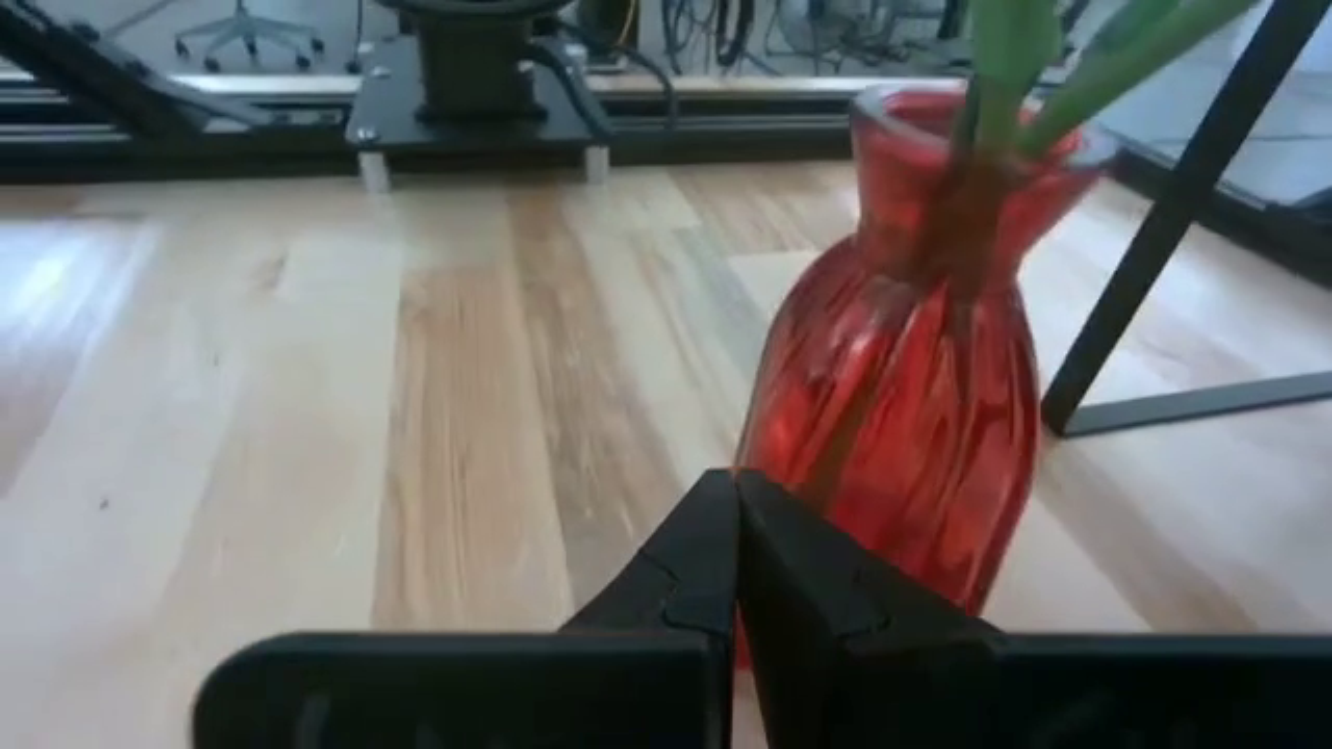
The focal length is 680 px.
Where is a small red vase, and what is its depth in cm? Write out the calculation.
Pixel: (895, 406)
Edges: (788, 299), (1034, 375)
Size in the image = √((1034 - 788)² + (375 - 299)²) = 257 px
Actual size ≈ 4.2 cm
Depth = focal length · actual size / size in the image = 680 · 4.2 / 257 = 11.1 cm
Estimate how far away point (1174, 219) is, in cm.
16.5
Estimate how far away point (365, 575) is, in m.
0.155
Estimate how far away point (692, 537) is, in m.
0.079
